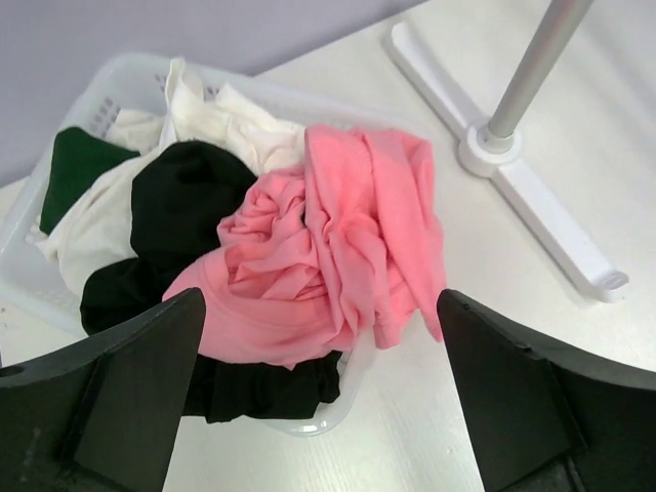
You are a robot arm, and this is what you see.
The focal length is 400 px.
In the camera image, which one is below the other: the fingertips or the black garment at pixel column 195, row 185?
The fingertips.

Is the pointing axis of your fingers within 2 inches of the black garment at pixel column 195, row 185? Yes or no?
no

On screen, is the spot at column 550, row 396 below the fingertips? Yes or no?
Yes.

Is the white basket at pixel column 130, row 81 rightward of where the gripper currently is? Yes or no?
no

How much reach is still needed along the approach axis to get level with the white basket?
Roughly 12.2 inches.

